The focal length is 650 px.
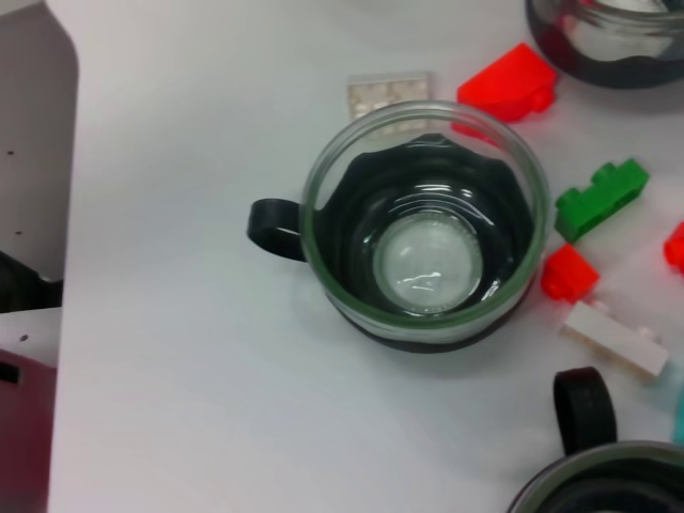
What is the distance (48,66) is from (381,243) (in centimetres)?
58.4

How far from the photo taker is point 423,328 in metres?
0.196

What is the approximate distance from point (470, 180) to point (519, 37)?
0.080 m

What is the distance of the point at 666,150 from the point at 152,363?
0.682 ft

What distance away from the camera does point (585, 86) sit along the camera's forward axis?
0.837 feet

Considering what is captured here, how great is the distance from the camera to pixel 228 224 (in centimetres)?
26.0

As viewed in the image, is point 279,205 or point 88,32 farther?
point 88,32

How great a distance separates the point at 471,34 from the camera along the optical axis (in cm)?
27.1

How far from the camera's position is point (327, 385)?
23.3cm

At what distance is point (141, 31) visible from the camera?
301 millimetres

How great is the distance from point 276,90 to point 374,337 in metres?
0.119

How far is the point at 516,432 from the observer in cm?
21.7

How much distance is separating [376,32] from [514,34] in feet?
0.188

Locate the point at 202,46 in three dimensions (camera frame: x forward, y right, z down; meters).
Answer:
(0.292, -0.065, -0.095)

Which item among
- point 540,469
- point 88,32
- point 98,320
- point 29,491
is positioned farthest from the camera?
point 29,491

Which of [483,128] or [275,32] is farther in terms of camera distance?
[275,32]

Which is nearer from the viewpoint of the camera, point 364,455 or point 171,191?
point 364,455

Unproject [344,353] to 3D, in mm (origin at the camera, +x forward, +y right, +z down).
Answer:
(235, -1, 34)

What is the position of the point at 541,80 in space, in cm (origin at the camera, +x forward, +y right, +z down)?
(24.5, 7.2, -6.7)

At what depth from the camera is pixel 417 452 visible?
0.723 feet

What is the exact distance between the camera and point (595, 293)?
229mm

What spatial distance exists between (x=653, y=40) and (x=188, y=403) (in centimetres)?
20.2

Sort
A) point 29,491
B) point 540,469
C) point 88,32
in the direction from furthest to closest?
point 29,491, point 88,32, point 540,469
